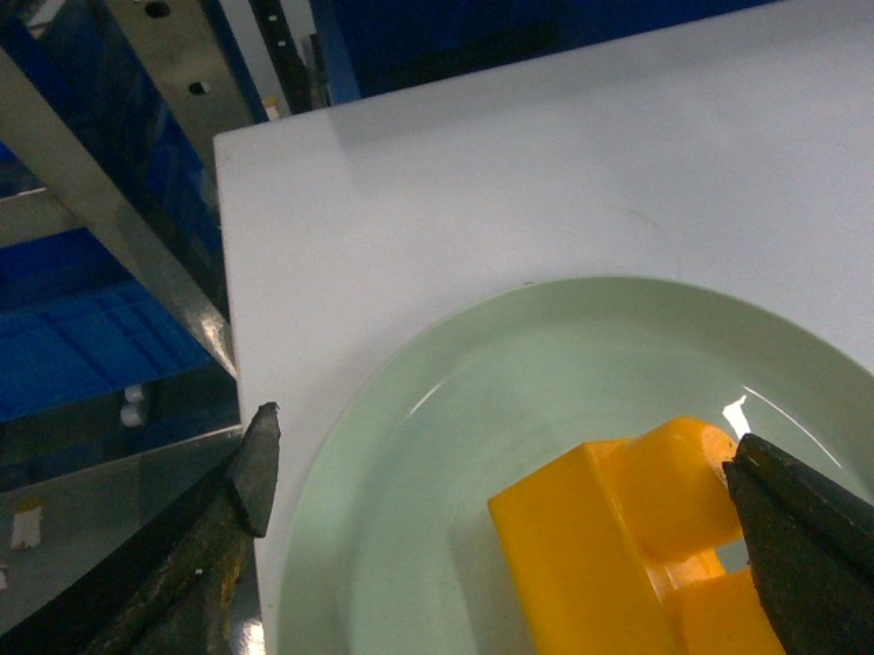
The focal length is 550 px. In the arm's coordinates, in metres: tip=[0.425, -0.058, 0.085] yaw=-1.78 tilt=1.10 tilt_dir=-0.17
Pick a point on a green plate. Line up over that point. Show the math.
Green plate: at (409, 545)
Spot straight below the gripper: (500, 526)
Offset right in the picture ~ -0.026 m
Offset up in the picture ~ -0.001 m
Picture right, in the arm's axes = (cos(yaw), sin(yaw)) = (cos(-1.78), sin(-1.78)) = (-0.208, -0.978)
Picture up, in the arm's axes = (-sin(yaw), cos(yaw)) = (0.978, -0.208)
Move = offset right * picture right + offset up * picture up = -0.026 * (-0.208, -0.978) + (-0.001) * (0.978, -0.208) = (0.004, 0.026) m
New position = tip + move = (0.425, -0.058) + (0.004, 0.026) = (0.429, -0.032) m
Length of the move = sqrt(0.004**2 + 0.026**2) = 0.026 m
Lined up to begin with (within 0.02 m)? 0.026 >= 0.02, so no
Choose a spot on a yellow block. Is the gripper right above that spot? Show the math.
Yellow block: at (630, 554)
Spot straight below the gripper: (500, 526)
Offset right in the picture ~ 0.025 m
Offset up in the picture ~ -0.013 m
Picture right, in the arm's axes = (cos(yaw), sin(yaw)) = (cos(-1.78), sin(-1.78)) = (-0.208, -0.978)
Picture up, in the arm's axes = (-sin(yaw), cos(yaw)) = (0.978, -0.208)
Move = offset right * picture right + offset up * picture up = 0.025 * (-0.208, -0.978) + (-0.013) * (0.978, -0.208) = (-0.018, -0.022) m
New position = tip + move = (0.425, -0.058) + (-0.018, -0.022) = (0.407, -0.080) m
Length of the move = sqrt((-0.018)**2 + (-0.022)**2) = 0.028 m
Lined up (within 0.02 m)? 0.028 >= 0.02, so no
